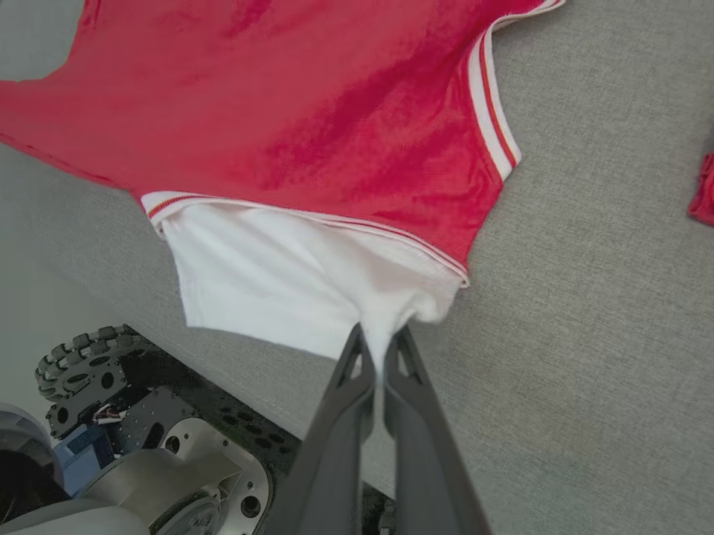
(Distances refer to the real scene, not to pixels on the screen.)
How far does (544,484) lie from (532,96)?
235mm

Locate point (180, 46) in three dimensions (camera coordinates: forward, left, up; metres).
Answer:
(0.306, 0.140, 0.175)

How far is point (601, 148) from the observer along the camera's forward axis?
219 mm

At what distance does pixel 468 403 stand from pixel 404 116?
0.586 feet

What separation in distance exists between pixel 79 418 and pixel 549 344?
0.41 m

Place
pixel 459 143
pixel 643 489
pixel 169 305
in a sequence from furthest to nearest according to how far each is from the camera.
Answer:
1. pixel 169 305
2. pixel 459 143
3. pixel 643 489

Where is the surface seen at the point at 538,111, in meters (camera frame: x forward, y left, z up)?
(0.237, -0.117, 0.101)

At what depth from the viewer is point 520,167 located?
229 mm

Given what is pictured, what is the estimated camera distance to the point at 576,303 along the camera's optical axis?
19.8 cm

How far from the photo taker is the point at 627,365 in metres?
0.18

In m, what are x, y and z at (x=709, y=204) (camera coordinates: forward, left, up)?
(0.188, -0.191, 0.035)

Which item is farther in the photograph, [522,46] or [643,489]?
[522,46]

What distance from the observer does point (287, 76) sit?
0.866 ft

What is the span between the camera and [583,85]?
0.24 meters

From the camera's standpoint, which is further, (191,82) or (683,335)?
(191,82)

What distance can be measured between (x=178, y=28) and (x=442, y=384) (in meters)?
0.34

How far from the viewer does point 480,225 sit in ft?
0.73

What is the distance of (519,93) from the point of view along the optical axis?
9.63 inches

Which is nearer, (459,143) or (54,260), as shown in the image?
(459,143)

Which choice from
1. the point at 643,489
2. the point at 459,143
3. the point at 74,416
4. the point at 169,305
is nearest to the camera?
the point at 643,489

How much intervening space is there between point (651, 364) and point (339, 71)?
252 mm

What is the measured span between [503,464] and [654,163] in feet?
0.64

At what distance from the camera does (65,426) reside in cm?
33.5
